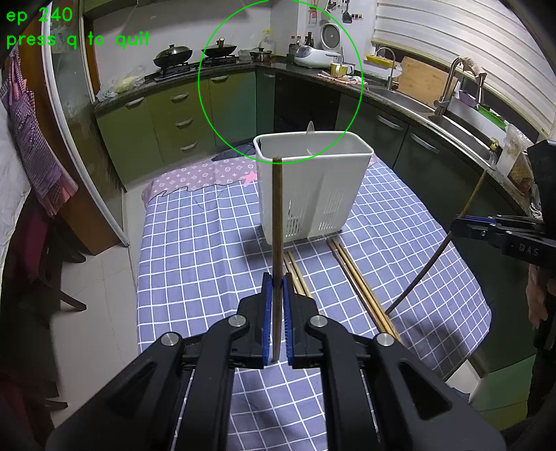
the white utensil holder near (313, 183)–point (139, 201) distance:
164 centimetres
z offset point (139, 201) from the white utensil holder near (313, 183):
119 centimetres
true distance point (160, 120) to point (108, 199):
68 centimetres
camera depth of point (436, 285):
29 centimetres
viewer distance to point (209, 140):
166 centimetres
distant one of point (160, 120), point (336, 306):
point (160, 120)
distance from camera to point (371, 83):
102 centimetres
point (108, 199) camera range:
107 centimetres
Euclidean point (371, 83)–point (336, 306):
136 centimetres
